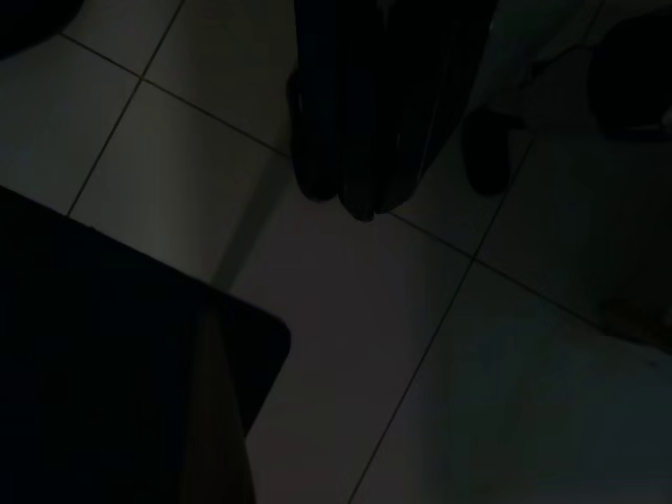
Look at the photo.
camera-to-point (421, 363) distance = 69.2 cm
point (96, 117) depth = 61.1 cm
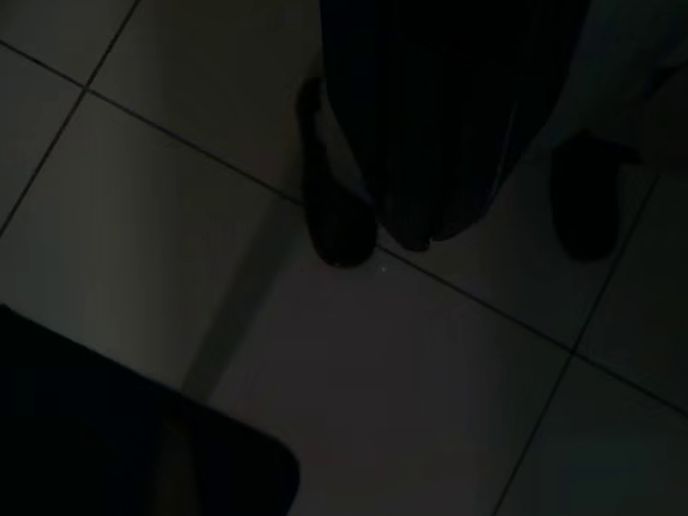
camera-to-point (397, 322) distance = 63.7 cm
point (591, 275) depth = 65.4 cm
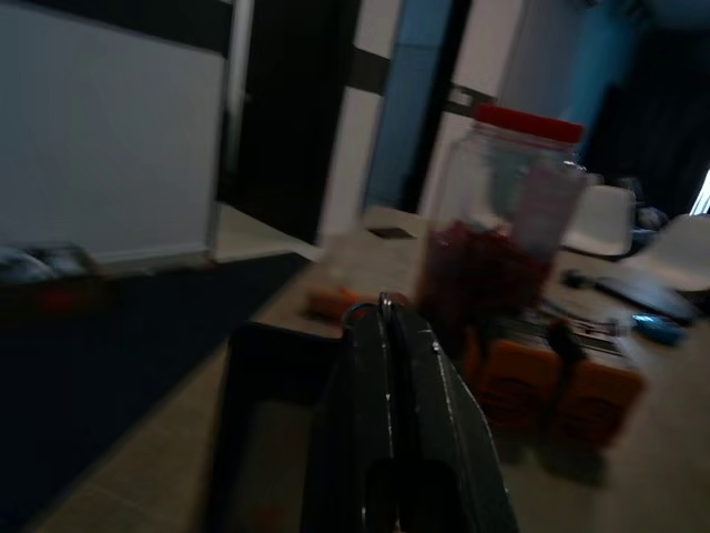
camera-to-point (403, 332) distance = 8.4 cm
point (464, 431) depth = 6.6 cm
